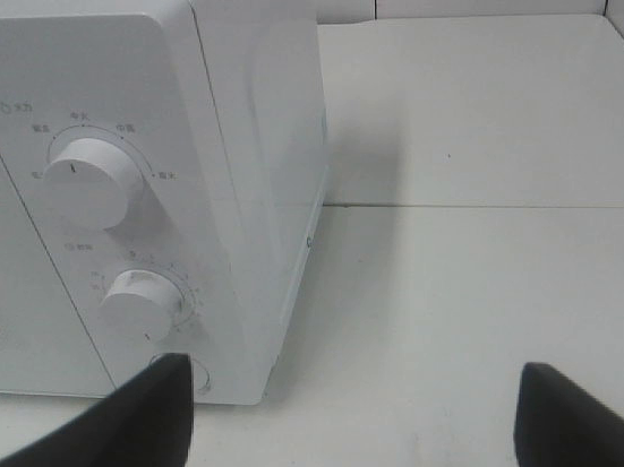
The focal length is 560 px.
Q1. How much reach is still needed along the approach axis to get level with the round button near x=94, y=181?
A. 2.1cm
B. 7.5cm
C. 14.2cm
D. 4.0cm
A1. C

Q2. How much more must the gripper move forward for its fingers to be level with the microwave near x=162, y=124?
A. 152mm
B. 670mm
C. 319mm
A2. A

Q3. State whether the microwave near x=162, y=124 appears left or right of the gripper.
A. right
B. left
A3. B

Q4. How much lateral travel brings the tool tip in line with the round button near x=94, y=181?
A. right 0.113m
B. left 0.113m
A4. B

